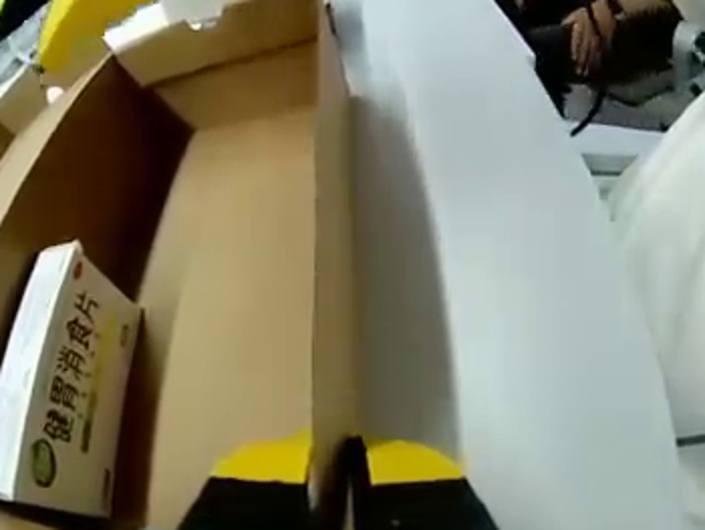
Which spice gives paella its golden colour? Saffron
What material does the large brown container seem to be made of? It seems to be made of cardboard.
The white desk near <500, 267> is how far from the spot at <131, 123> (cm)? 25.0 cm
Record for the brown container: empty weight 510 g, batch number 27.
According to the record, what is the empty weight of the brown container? 510 g
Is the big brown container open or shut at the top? It is open at the top.
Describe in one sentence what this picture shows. A gripper with yellow-and-black tips is at the wall of a brown box that holds a smaller white box with Chinese writing, all on a white surface.
